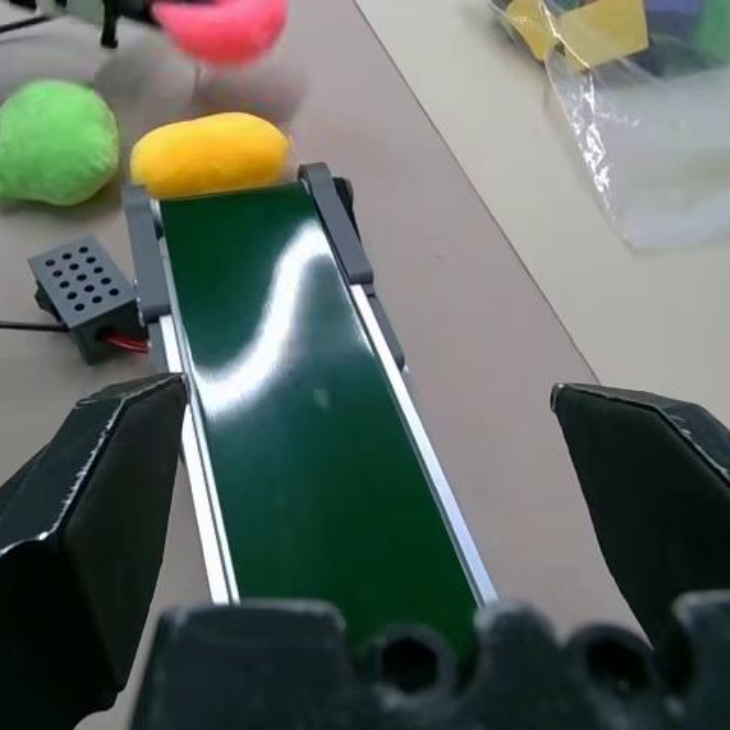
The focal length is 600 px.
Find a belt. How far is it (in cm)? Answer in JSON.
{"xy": [292, 394], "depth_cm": 24.5}
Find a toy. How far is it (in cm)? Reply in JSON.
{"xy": [219, 26], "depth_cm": 36.9}
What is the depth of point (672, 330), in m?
0.357
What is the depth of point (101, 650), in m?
0.064
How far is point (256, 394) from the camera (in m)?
0.243
